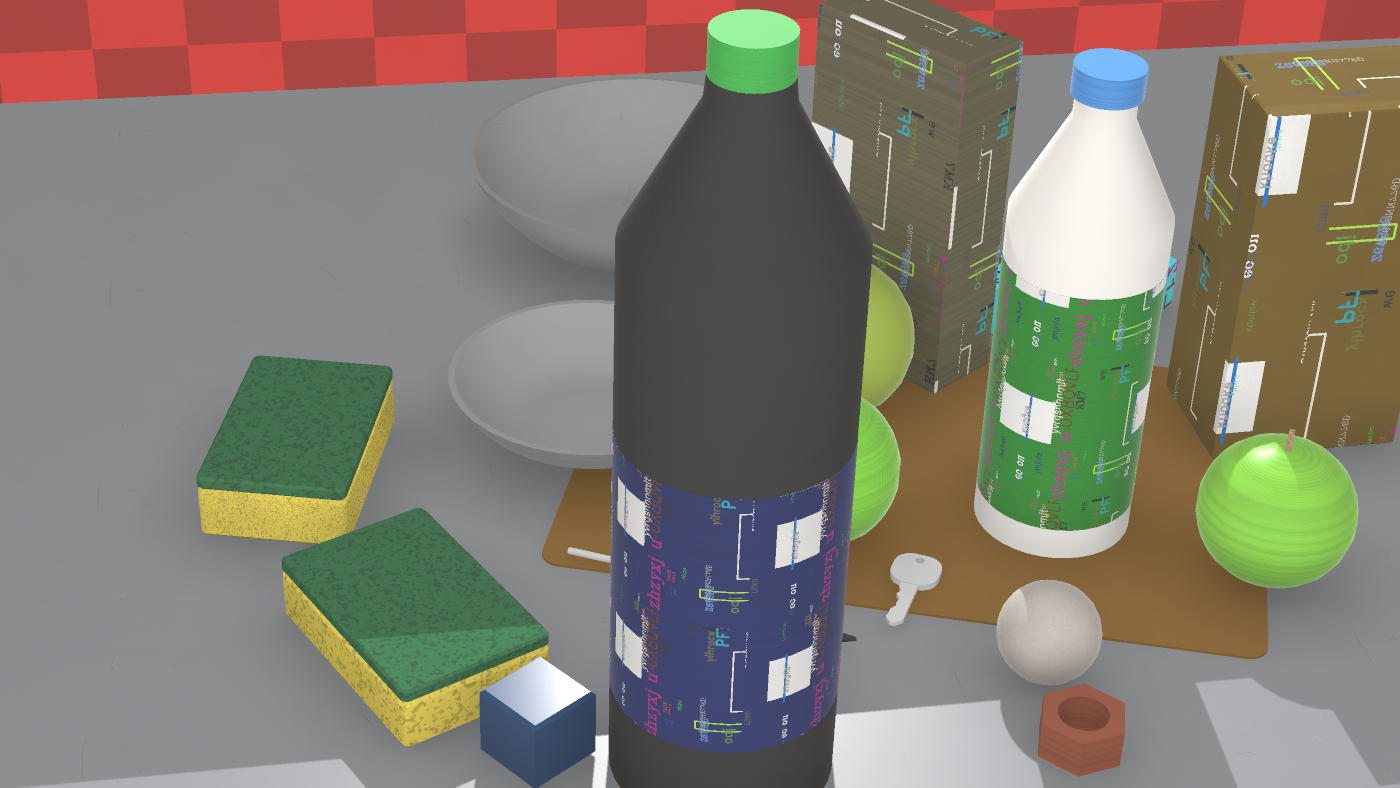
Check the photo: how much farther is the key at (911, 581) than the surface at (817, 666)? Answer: 152 millimetres
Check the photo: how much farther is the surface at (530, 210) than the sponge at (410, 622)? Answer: 321 millimetres
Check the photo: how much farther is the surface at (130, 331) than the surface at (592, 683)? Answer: 213 millimetres
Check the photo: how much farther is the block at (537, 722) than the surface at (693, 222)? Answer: 127 millimetres
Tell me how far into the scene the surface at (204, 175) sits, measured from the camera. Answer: 1346 millimetres
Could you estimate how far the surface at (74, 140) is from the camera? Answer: 1376 millimetres
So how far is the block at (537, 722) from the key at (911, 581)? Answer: 202 millimetres
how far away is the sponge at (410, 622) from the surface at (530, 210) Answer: 373 millimetres
